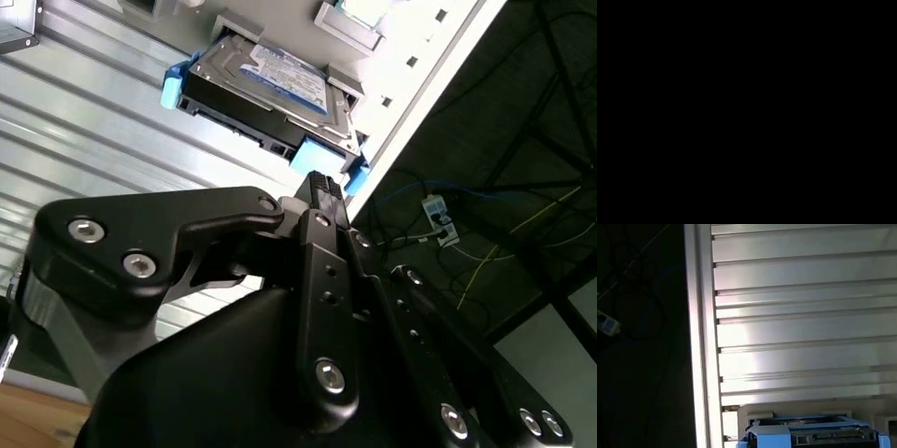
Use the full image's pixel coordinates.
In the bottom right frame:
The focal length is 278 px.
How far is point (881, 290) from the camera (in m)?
0.380
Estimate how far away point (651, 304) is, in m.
1.223
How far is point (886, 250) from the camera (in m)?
0.383
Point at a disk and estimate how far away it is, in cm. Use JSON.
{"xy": [834, 447], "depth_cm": 21.6}
